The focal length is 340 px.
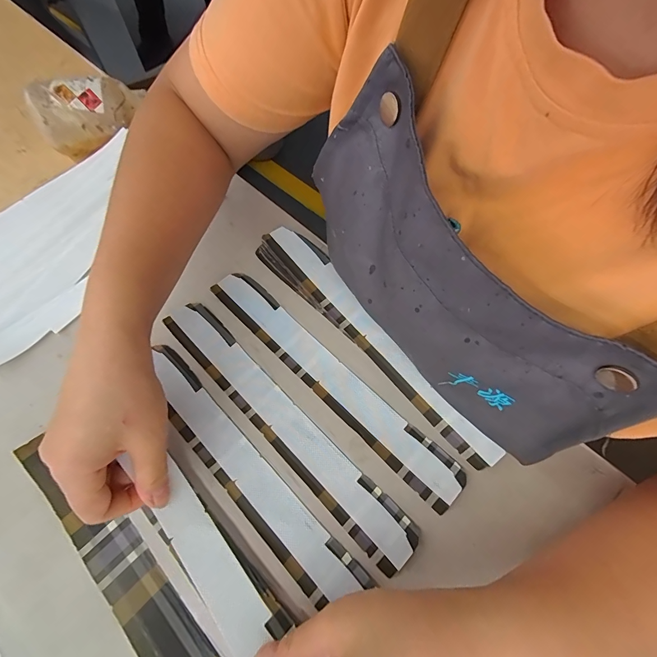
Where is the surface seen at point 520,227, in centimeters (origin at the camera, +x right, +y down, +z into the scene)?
(9.2, -4.8, 16.4)

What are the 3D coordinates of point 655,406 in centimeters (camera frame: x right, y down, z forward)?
(13.7, 3.3, 14.4)

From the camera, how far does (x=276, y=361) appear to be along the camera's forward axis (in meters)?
0.296

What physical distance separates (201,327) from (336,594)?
226mm

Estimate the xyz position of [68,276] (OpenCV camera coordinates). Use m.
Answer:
(-0.243, -0.049, 0.321)

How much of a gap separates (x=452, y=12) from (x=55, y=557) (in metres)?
0.387

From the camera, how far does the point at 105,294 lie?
0.206 m

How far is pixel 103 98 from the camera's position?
352mm

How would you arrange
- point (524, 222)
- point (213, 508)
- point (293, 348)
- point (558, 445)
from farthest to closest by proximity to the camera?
point (293, 348) > point (213, 508) > point (558, 445) > point (524, 222)

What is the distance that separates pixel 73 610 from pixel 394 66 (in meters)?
0.366

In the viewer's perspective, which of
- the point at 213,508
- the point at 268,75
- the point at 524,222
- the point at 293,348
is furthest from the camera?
the point at 293,348

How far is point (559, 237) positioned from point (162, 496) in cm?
27.3

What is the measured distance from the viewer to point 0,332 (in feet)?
0.969

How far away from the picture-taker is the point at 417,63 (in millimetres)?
162

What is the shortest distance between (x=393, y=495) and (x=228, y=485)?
122 mm

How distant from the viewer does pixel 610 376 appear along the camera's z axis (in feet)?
0.503

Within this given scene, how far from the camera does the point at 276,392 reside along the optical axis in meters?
0.285

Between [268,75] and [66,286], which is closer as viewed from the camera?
[268,75]

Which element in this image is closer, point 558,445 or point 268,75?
point 558,445

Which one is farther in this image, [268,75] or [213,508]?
[213,508]

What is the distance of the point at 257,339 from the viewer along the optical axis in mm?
302

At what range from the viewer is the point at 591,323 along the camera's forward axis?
0.506ft
